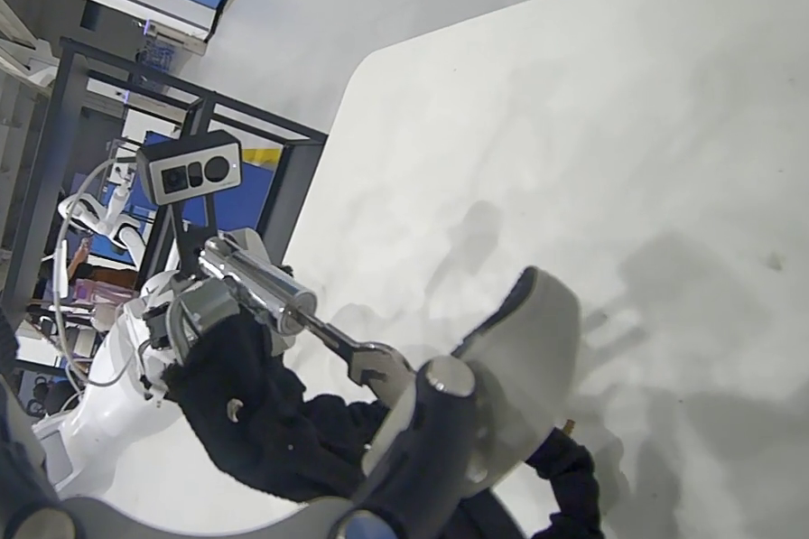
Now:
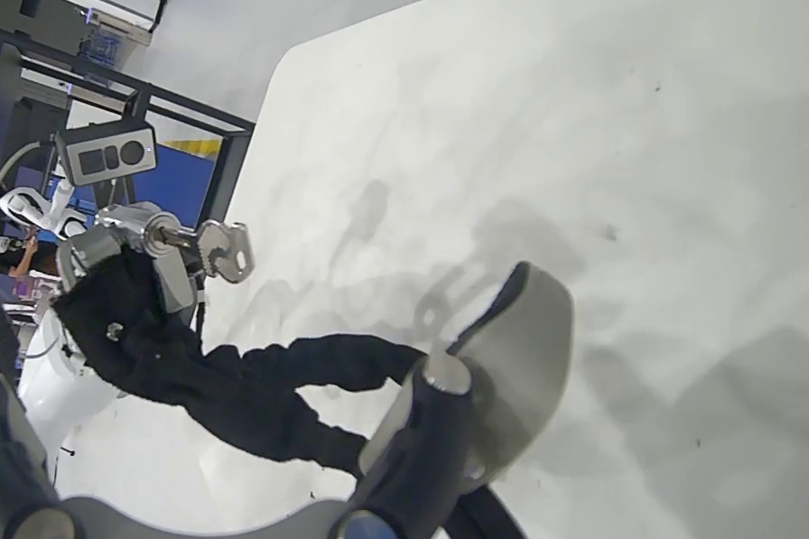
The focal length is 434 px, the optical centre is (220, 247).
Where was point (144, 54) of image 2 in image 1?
[199, 63]
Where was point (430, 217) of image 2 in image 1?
[551, 244]
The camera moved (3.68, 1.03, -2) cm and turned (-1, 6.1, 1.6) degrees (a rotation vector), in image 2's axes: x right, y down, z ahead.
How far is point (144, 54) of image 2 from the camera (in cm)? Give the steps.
In image 1: (199, 63)
Lens distortion: small
With the camera's turn undone = (199, 63) rotated by (1, -6.1, -1.6) degrees = (147, 53)
Shift in x = 147 - 144 = 3 px, too small to triangulate
Depth by eye ≈ 584.1 cm
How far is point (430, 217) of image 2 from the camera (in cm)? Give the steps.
In image 1: (551, 244)
Lens distortion: too large to triangulate
Depth by eye ≈ 33.7 cm
